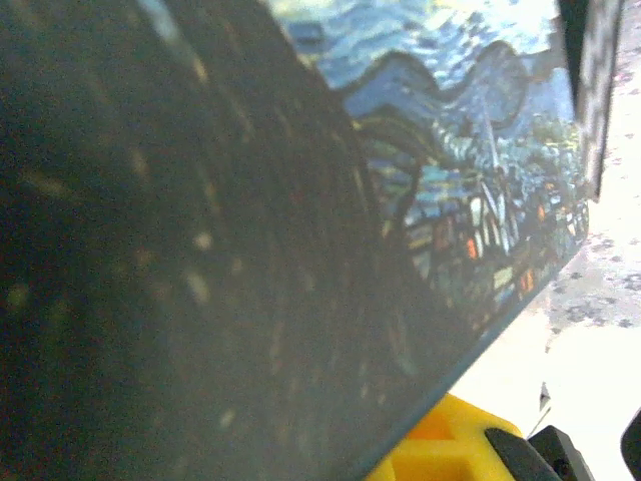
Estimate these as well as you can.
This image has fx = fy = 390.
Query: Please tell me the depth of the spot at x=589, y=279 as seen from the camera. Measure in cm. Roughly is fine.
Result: 52 cm
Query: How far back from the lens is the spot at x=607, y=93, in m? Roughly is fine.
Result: 0.47 m
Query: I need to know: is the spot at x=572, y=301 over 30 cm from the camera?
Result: yep
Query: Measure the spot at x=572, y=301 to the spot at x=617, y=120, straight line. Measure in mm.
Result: 244 mm
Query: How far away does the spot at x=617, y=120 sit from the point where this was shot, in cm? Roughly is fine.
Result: 50 cm
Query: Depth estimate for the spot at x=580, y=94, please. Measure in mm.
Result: 351 mm
